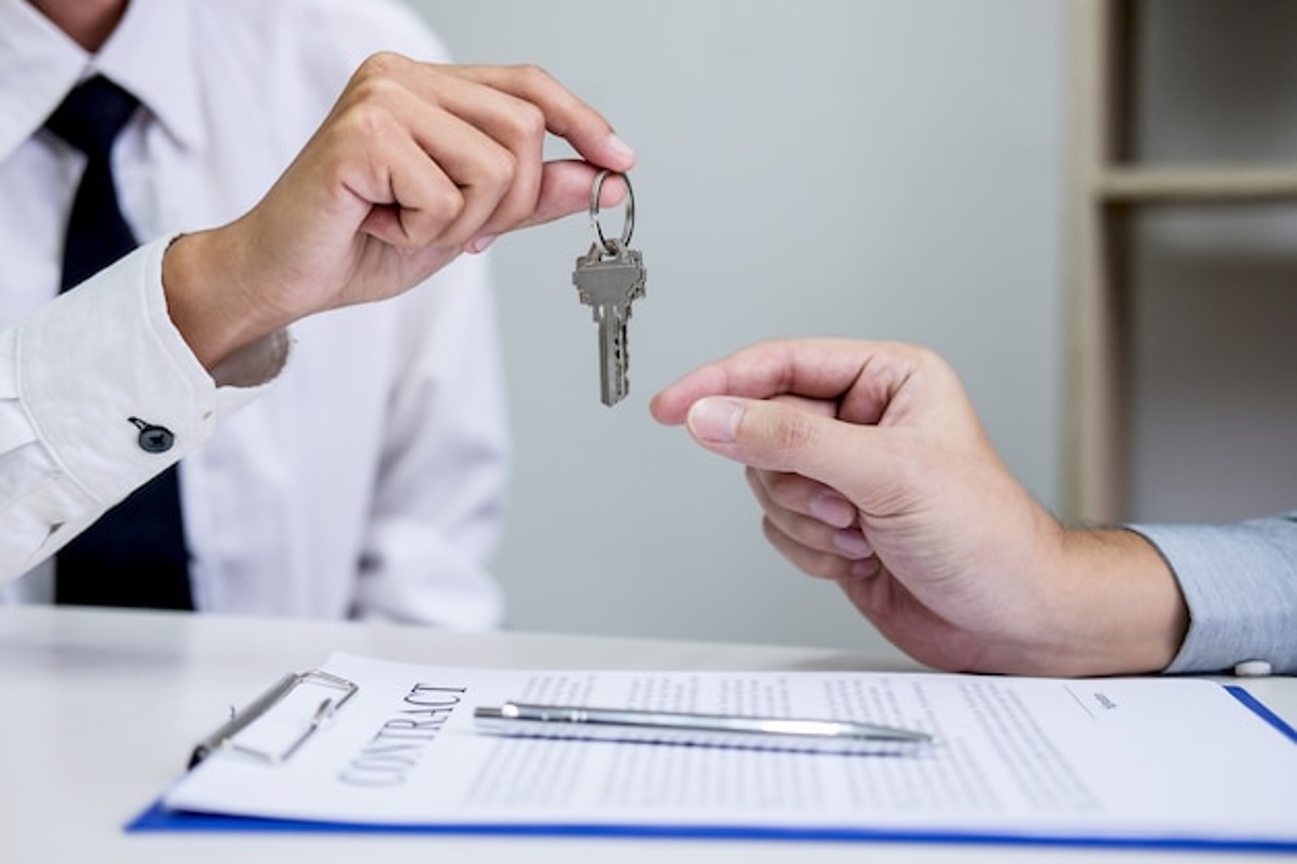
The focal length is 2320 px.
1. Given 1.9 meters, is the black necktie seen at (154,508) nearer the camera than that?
yep
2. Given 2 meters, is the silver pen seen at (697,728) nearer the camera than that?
yep
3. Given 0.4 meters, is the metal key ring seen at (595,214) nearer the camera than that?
nope
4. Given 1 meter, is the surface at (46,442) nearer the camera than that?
yep
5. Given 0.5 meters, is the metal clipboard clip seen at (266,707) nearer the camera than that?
nope
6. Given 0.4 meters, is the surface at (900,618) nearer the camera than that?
nope
